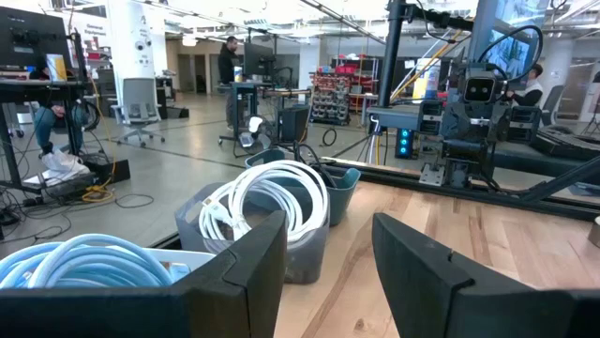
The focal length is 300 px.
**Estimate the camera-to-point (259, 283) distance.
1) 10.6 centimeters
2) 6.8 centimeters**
2)

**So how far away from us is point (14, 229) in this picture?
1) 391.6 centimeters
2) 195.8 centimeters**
2)

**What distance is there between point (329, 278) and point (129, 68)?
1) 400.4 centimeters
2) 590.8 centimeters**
1)

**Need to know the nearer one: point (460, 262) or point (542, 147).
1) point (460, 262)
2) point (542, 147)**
1)

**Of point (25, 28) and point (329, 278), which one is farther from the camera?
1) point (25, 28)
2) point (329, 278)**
1)

